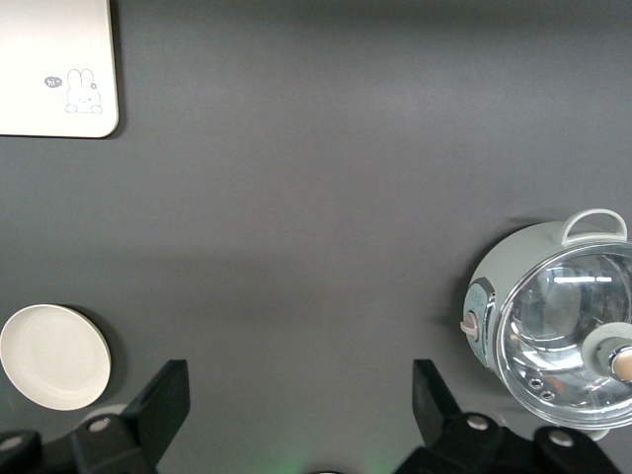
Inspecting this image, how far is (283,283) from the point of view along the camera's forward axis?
24.07 inches

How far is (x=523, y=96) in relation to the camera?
521mm

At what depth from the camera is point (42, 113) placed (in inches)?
22.78

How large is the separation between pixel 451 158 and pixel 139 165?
18.48 inches

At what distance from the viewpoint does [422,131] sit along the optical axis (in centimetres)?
54.2

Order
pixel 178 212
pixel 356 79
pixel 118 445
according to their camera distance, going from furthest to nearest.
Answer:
1. pixel 178 212
2. pixel 356 79
3. pixel 118 445

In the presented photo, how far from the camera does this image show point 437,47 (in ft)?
1.694

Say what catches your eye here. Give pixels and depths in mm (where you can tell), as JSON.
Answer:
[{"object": "glass lid", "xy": [552, 327]}, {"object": "round cream plate", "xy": [53, 356], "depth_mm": 675}, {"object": "rectangular tray", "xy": [49, 68], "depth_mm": 563}]

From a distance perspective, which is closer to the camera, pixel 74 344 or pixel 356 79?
pixel 356 79

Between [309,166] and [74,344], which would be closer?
[309,166]

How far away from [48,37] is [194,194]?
0.999 ft

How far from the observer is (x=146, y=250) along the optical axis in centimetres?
61.8

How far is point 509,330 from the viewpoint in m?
0.506

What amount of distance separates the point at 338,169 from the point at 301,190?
0.063 m

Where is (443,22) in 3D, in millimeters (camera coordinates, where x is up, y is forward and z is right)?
(291, 509, 168)

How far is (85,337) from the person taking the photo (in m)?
0.659

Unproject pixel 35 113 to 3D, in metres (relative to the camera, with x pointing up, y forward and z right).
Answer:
(0.192, 0.579, -0.434)

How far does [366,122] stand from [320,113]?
68 millimetres
